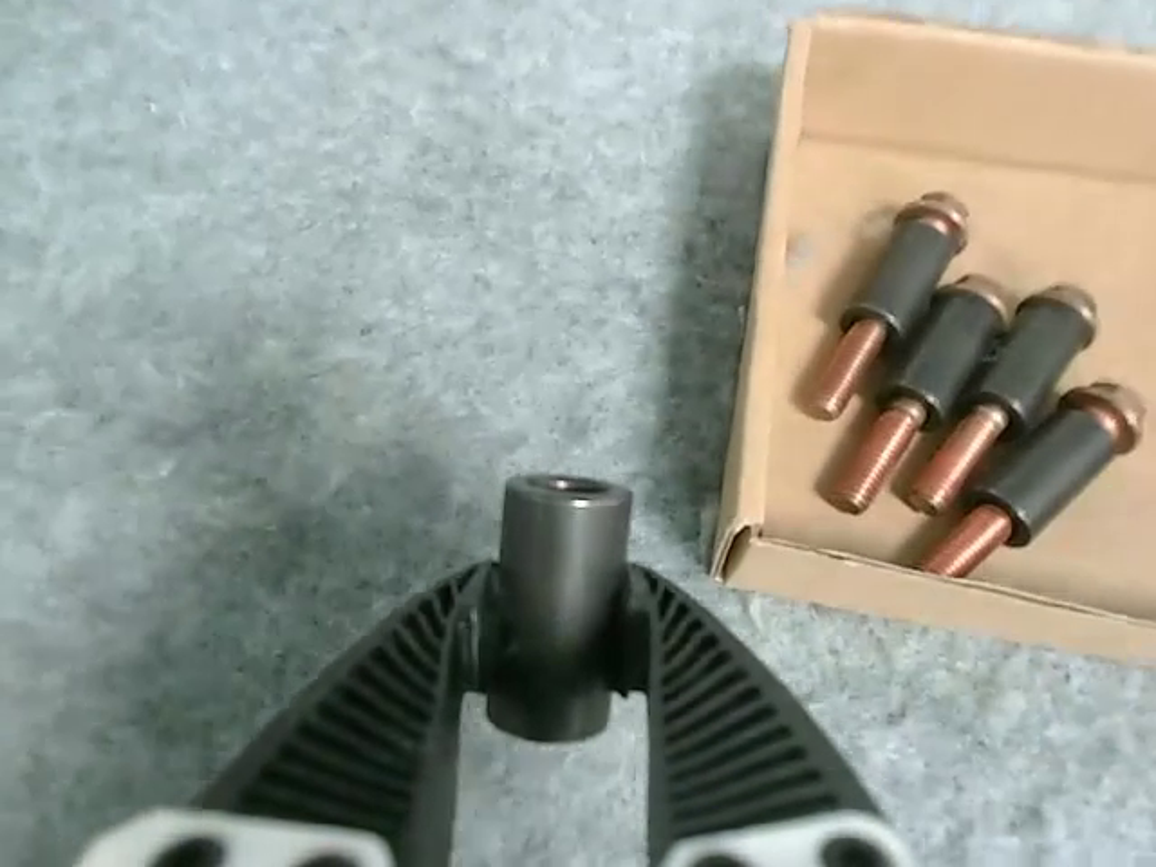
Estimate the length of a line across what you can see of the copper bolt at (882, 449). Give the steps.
Physical size: about 3.4 cm
Endpoints: (843, 510), (913, 401)
Size in the image = sqrt((913 - 843)^2 + (510 - 401)^2) = 130 px
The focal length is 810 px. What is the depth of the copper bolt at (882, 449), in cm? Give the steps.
Distance = focal length * physical size / size in the image = 810 * 3.4 / 130 = 21.2 cm
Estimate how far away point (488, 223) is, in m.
0.25
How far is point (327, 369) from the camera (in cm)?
22.4
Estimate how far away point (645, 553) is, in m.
0.20
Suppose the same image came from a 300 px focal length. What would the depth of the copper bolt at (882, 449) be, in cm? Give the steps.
Distance = focal length * physical size / size in the image = 300 * 3.4 / 130 = 7.8 cm
